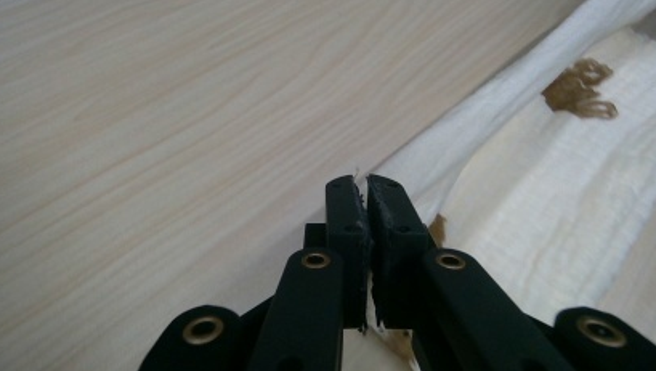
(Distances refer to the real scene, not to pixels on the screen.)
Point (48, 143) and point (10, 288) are 3 inches apart.
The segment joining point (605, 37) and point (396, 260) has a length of 12 inches.
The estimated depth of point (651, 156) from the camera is 8 inches.
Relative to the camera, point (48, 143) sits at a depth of 8 inches.
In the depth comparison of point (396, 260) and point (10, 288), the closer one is point (396, 260).
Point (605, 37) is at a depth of 10 inches.
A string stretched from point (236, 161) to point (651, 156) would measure 10 inches.
